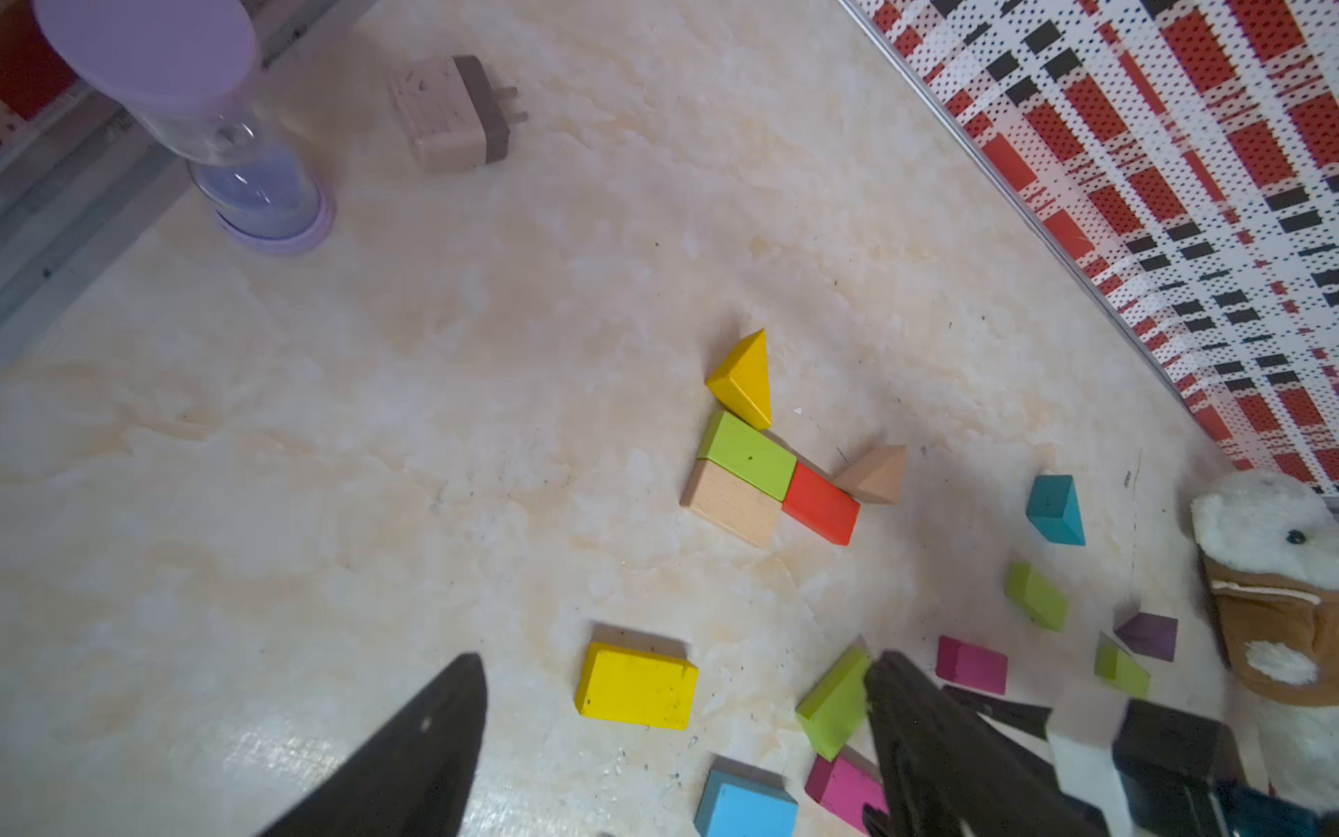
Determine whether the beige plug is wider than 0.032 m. yes
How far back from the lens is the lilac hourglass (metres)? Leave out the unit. 0.151
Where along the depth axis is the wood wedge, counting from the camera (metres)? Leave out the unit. 0.313
